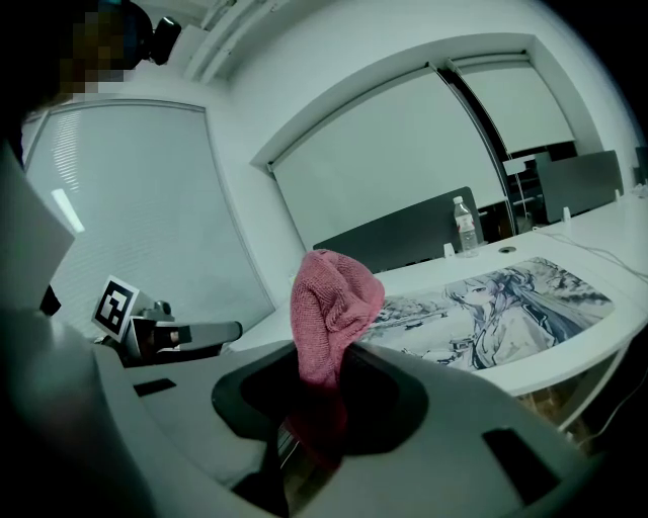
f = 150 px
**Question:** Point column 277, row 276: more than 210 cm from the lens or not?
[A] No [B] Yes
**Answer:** A

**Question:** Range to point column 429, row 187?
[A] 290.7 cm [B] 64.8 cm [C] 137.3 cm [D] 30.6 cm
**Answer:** B

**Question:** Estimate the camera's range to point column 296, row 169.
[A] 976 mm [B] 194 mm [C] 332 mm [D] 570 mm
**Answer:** A

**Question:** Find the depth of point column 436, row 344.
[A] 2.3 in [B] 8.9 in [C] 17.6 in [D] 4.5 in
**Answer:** B

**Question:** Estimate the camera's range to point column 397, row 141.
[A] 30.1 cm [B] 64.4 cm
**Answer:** B

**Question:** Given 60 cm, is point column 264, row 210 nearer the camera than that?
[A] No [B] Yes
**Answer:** A

